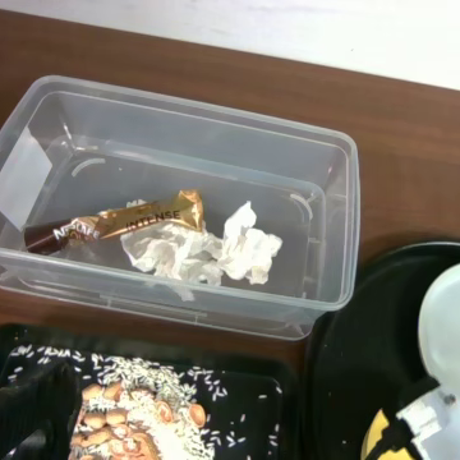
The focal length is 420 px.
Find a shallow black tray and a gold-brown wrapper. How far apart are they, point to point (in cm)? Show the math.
Shallow black tray: at (251, 376), depth ≈ 39.4 cm
Gold-brown wrapper: at (179, 210), depth ≈ 40.5 cm
Gap across the image ≈ 17.3 cm
Depth gap = 40.5 - 39.4 = 1.1 cm
Total distance = sqrt(gap across the image^2 + depth gap^2) = sqrt(17.3^2 + 1.1^2) = 17.3 cm
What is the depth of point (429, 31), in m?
0.563
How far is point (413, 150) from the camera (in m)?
0.570
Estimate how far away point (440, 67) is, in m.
0.612
